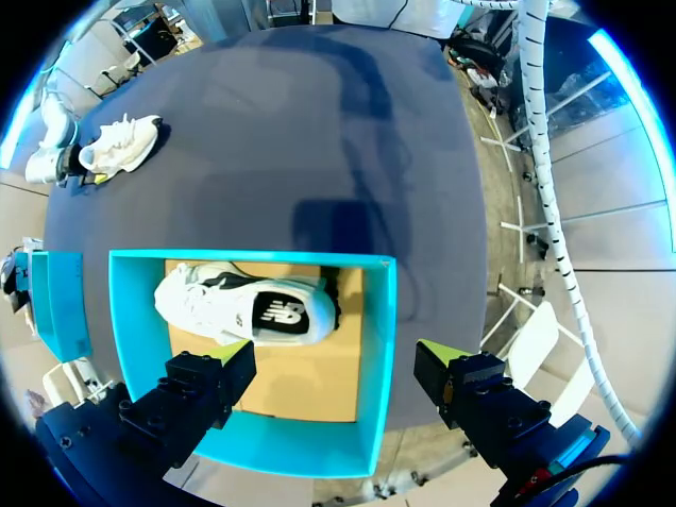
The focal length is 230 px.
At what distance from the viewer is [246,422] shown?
0.936 ft

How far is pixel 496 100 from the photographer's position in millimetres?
1115

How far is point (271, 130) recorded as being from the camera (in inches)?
13.79

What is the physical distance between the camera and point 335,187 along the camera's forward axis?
34.9 centimetres

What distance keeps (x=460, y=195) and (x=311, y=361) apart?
0.388m

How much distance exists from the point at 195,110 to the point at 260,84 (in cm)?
15.9

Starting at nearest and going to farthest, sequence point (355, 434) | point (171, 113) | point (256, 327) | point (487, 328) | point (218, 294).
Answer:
1. point (218, 294)
2. point (256, 327)
3. point (355, 434)
4. point (171, 113)
5. point (487, 328)

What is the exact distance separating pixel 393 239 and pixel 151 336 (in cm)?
44.7

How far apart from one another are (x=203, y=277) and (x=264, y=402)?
240 millimetres

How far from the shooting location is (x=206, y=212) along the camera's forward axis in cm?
33.8

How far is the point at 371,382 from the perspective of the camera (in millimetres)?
247

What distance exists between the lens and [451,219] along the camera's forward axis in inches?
13.99

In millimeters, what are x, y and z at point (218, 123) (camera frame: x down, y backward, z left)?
(-260, -347, 237)

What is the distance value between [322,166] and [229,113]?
0.239m

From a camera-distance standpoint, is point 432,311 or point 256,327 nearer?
point 256,327

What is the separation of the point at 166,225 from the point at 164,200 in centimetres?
5.4

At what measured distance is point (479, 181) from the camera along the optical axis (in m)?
0.364

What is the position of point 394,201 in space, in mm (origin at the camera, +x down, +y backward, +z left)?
(-85, -352, -93)

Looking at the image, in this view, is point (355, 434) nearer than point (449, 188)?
Yes

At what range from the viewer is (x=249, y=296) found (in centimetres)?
23.3

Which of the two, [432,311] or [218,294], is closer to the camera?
[218,294]

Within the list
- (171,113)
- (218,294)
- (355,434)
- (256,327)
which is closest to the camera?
(218,294)

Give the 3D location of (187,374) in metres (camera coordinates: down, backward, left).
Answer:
(0.044, -0.060, 0.055)
